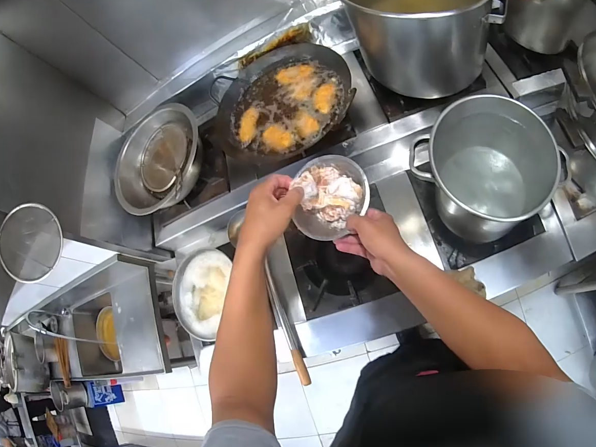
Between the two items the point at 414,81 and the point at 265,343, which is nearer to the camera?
the point at 265,343

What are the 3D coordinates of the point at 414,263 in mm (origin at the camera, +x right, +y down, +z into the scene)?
(167, 58, 432)

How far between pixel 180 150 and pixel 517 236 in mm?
995

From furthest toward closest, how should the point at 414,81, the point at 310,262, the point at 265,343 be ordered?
the point at 310,262, the point at 414,81, the point at 265,343

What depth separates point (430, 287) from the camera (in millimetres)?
407

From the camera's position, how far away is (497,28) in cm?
70.1

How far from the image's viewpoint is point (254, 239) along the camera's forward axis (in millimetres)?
459

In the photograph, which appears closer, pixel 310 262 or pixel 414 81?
pixel 414 81

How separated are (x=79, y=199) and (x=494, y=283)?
3.769 ft

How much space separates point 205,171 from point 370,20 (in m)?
0.72

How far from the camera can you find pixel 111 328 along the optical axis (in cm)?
132.4

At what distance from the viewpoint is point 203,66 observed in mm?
916

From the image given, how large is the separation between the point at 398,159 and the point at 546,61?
56.9cm

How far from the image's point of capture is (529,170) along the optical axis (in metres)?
0.53

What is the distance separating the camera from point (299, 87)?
81.5 cm

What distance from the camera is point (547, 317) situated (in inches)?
42.15

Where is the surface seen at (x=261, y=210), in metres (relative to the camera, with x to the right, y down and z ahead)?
(-0.056, -0.019, 0.477)

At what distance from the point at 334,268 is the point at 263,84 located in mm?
578

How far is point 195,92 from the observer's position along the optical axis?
0.96 metres

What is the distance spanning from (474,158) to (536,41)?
0.43m

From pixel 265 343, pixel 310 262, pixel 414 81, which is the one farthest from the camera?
pixel 310 262

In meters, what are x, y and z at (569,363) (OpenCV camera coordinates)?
(1.284, 0.699, 0.982)
